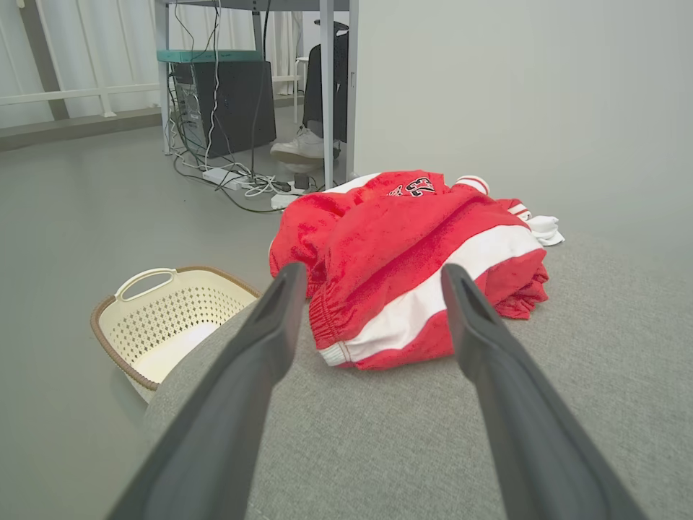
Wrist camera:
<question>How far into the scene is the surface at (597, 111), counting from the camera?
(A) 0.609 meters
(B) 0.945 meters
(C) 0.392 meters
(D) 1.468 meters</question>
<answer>(A) 0.609 meters</answer>
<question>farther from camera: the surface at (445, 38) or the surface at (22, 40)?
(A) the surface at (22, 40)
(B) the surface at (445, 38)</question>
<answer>(A) the surface at (22, 40)</answer>
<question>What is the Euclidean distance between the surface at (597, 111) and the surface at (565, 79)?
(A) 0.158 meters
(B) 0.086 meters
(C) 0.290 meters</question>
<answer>(B) 0.086 meters</answer>
